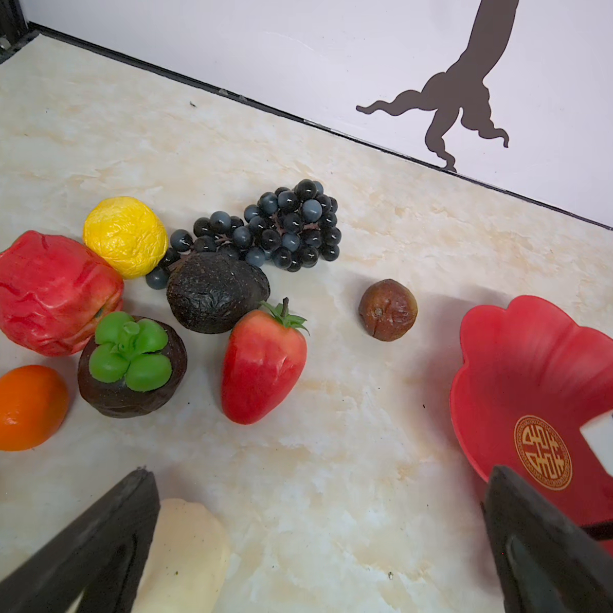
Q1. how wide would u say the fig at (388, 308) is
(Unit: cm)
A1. Maybe 4.9 centimetres.

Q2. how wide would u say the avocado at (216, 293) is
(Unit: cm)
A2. Maybe 6.5 centimetres.

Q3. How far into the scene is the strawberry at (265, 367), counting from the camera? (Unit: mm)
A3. Its depth is about 235 millimetres.

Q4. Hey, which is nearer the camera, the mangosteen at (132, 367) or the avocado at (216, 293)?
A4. The mangosteen is closest.

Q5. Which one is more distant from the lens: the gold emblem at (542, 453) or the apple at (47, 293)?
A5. Probably the gold emblem.

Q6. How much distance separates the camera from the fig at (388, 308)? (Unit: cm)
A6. 29.8 centimetres, roughly.

